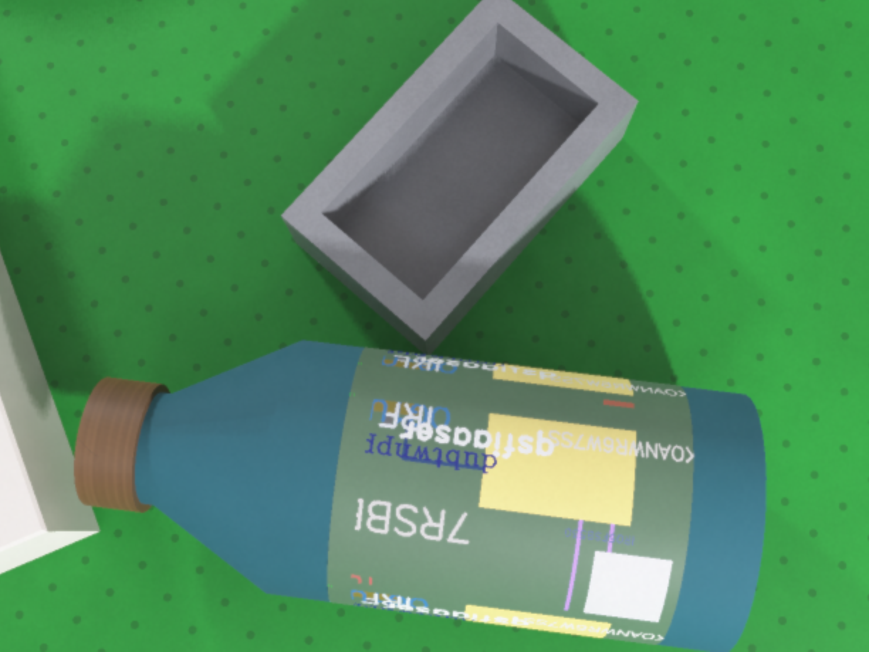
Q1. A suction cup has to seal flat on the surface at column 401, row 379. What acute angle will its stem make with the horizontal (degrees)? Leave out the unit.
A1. 46

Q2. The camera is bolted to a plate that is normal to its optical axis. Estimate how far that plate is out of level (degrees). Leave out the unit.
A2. 10

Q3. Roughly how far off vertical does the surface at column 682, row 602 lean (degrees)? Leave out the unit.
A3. 51

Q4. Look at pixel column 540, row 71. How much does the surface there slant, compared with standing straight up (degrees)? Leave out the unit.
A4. 0

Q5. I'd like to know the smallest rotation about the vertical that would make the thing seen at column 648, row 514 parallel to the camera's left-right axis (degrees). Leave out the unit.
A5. 7

